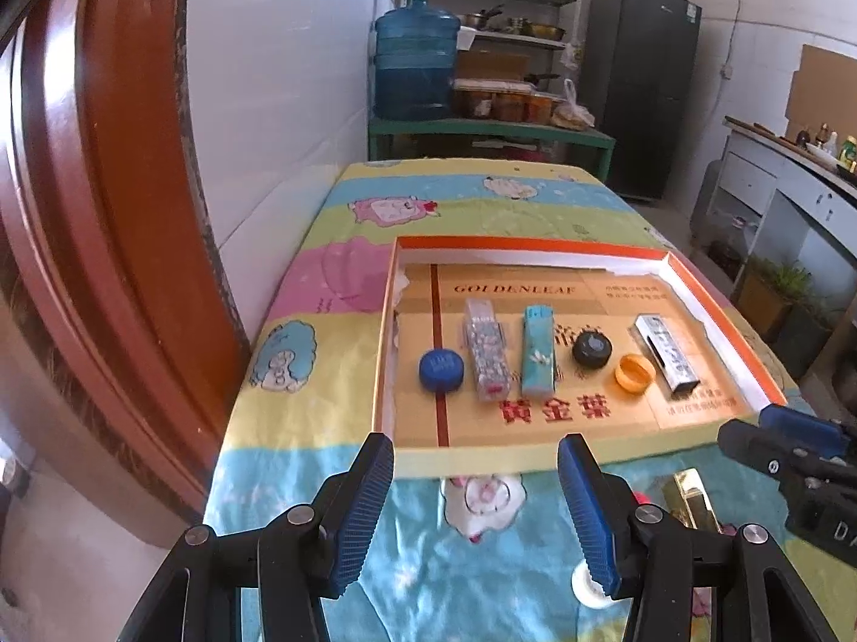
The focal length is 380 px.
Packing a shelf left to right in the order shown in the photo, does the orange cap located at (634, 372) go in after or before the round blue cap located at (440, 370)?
After
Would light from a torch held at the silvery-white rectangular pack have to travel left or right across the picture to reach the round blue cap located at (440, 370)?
Left
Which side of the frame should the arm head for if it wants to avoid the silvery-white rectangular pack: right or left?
Left
